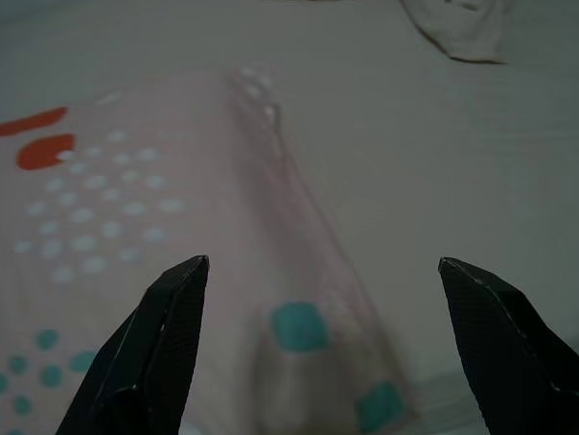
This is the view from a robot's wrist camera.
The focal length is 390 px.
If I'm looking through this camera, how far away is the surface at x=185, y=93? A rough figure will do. Somewhere near 36 cm.
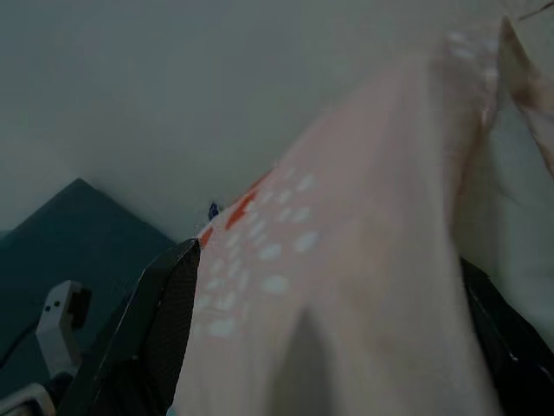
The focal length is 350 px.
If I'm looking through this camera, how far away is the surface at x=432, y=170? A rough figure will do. Somewhere near 12 cm.
